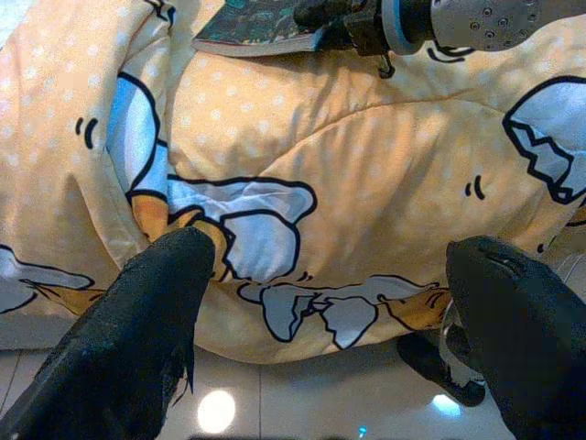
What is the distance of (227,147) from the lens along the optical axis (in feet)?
1.129

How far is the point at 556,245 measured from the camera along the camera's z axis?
45.1 centimetres

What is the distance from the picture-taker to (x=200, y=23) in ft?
1.278

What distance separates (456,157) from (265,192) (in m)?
0.189

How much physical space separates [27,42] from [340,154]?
0.311 meters

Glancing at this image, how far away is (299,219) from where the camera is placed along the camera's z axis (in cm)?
38.6

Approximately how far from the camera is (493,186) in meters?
0.380

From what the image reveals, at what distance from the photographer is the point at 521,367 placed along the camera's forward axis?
70mm

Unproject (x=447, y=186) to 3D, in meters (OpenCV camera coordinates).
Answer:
(0.150, -0.035, 0.379)

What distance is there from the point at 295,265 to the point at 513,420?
0.358 metres

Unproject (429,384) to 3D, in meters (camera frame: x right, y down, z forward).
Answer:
(0.266, 0.331, 0.764)

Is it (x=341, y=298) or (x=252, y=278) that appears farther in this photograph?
(x=341, y=298)

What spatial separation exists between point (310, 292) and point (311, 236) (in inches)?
8.03

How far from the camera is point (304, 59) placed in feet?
1.172

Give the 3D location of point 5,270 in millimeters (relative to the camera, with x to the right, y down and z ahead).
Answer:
(-322, 53, 406)

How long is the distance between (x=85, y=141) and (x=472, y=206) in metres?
0.369

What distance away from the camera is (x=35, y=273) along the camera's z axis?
41.3cm

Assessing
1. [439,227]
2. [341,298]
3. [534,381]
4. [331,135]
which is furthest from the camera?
[341,298]

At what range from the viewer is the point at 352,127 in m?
0.345

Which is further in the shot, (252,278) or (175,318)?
(252,278)

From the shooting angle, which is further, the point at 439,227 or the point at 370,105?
the point at 439,227

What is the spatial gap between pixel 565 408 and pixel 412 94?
1.088 feet

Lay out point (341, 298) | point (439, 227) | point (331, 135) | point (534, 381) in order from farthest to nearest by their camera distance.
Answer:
point (341, 298) > point (439, 227) > point (331, 135) > point (534, 381)
